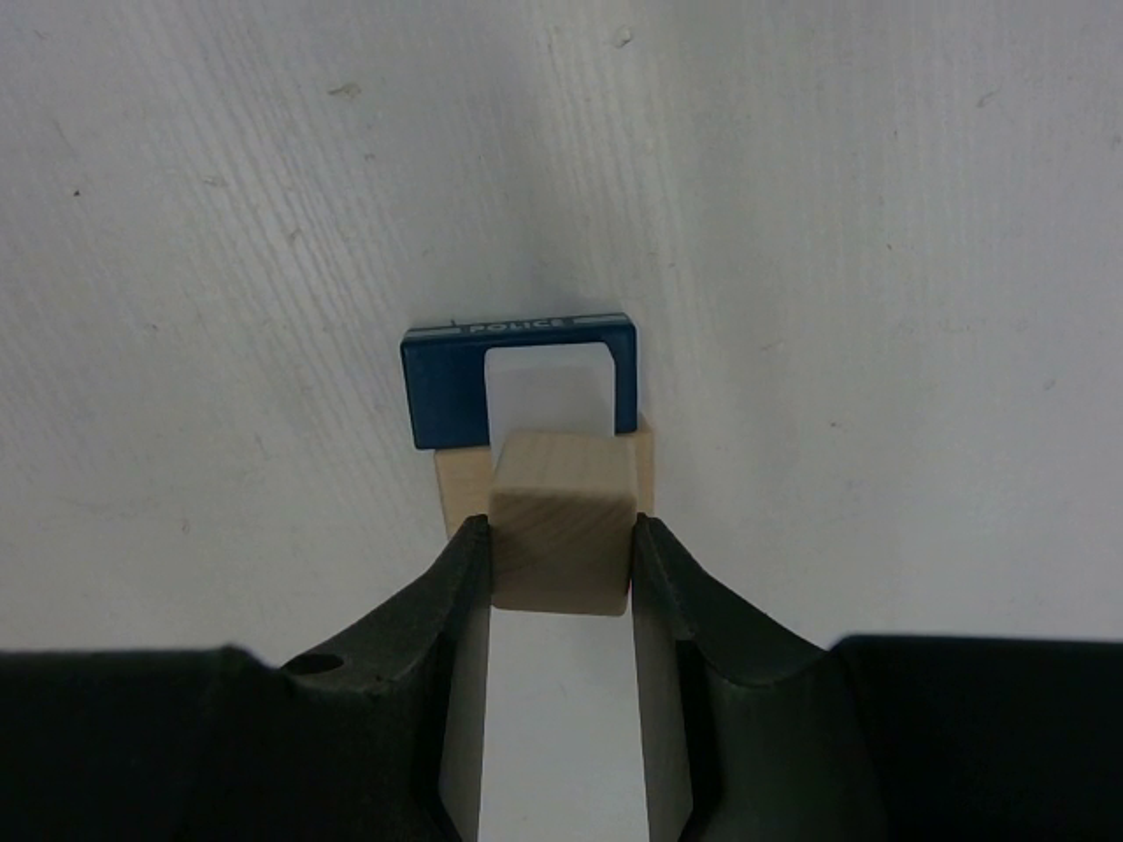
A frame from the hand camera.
For reaching the tan cube at (564,486), does the blue block at (443,358) go up or down in the picture? Down
Is the tan cube at (564,486) narrow enough to fit between gripper fingers that open to 1 cm? No
